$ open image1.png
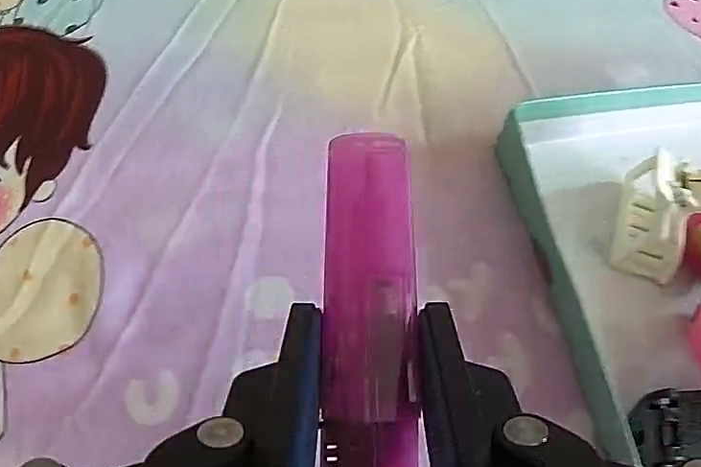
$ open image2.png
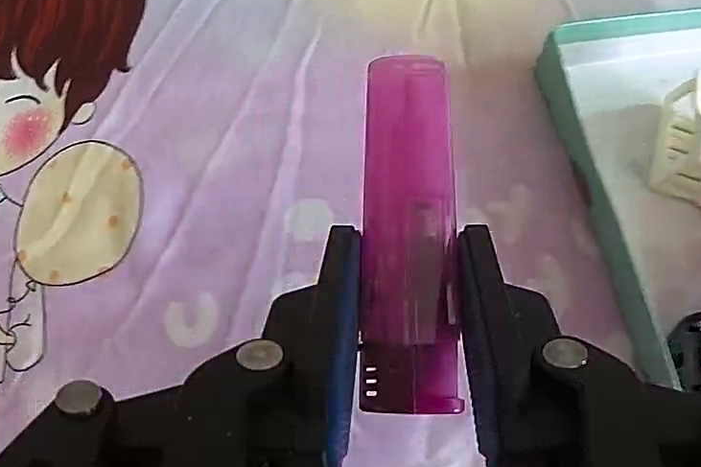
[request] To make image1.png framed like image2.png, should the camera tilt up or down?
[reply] down
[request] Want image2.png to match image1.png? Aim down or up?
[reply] up
